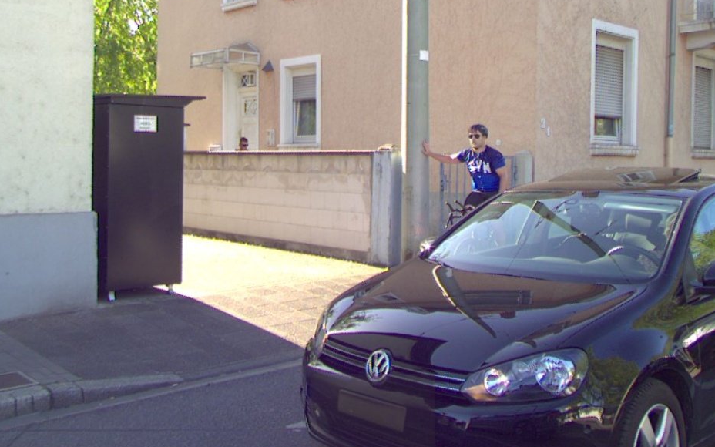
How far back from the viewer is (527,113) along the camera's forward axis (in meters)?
12.5

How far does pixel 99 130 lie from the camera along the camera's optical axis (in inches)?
284

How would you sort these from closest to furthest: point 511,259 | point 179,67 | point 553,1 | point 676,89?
point 511,259, point 553,1, point 676,89, point 179,67

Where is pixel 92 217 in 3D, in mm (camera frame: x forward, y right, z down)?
(6987, -2492, -47)

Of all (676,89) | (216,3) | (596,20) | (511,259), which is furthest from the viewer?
(216,3)

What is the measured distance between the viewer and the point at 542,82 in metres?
12.4

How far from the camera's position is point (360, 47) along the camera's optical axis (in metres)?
14.9

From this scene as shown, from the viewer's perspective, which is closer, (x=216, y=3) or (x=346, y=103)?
(x=346, y=103)

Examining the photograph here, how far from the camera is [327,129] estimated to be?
1570 cm

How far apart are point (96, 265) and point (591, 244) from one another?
434 cm

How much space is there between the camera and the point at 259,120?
17.4 metres

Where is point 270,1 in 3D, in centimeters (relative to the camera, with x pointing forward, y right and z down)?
(1683, -198, -479)

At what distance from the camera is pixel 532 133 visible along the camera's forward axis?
1248 centimetres

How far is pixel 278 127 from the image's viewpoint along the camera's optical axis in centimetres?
1685

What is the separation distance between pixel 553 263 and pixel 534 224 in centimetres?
38

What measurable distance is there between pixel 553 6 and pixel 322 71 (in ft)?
16.6

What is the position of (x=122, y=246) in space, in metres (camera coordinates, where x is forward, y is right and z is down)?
(7.30, -2.28, 0.22)

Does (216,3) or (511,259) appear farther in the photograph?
(216,3)

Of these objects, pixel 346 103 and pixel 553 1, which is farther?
pixel 346 103

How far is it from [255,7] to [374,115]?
4.48 meters

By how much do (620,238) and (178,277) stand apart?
499cm

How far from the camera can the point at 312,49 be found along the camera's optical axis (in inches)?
626

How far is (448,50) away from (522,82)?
1.57 meters
